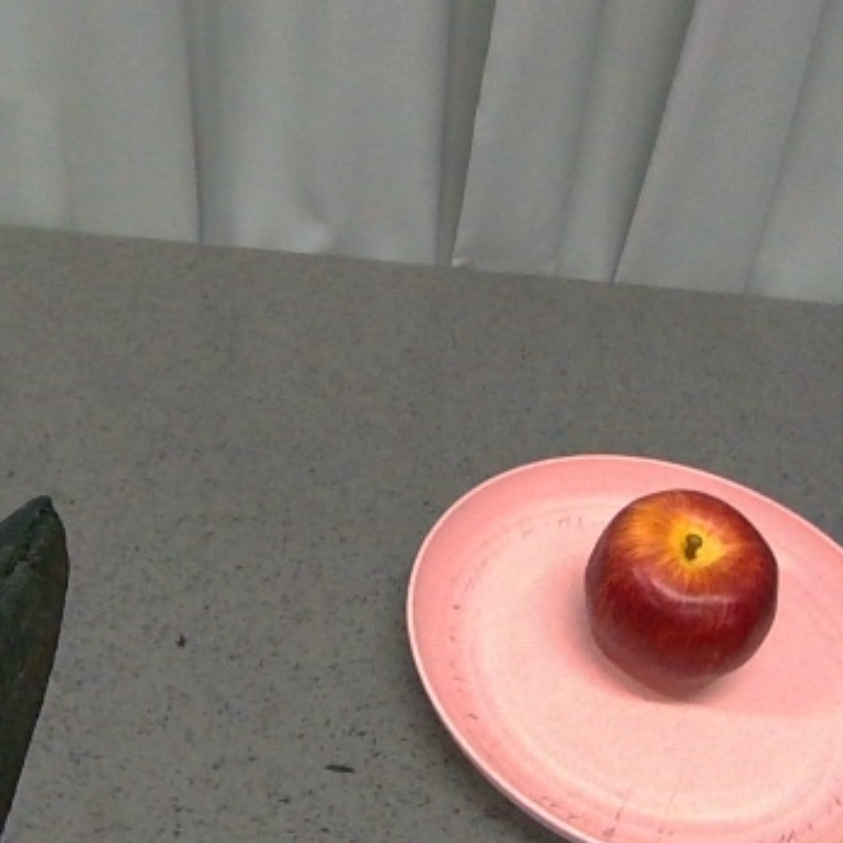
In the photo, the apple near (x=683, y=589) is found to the right of the gripper.
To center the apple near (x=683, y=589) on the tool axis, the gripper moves 11.5 centimetres right and 20.8 centimetres down.
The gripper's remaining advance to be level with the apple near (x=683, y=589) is 21.1 centimetres.
